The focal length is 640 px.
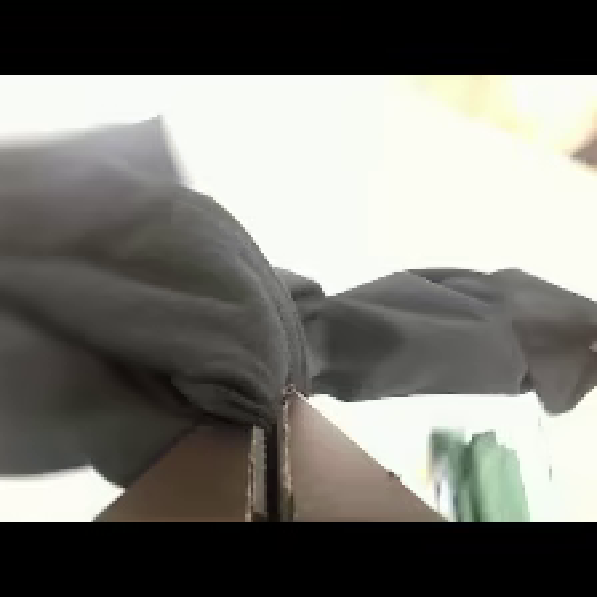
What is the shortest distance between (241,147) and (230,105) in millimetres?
53

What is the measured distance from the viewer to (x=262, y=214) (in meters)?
0.724

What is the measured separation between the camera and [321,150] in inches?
33.39

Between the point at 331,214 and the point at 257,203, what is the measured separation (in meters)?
0.140

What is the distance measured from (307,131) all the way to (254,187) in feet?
0.518

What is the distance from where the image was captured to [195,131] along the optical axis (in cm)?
67.1

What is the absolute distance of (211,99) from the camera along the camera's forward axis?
705 millimetres

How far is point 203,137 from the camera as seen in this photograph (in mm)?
679

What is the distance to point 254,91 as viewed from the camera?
76.2cm

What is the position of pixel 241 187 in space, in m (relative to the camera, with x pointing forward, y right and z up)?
(0.707, -0.041, 0.134)

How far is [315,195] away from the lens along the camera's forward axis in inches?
31.99

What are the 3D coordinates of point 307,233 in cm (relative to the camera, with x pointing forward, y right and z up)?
(77.8, 3.6, 9.2)

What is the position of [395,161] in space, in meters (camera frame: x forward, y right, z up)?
(0.992, 0.182, 0.229)

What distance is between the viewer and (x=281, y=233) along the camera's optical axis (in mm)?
740

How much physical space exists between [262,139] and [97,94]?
0.227m

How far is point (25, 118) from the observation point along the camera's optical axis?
0.511 metres
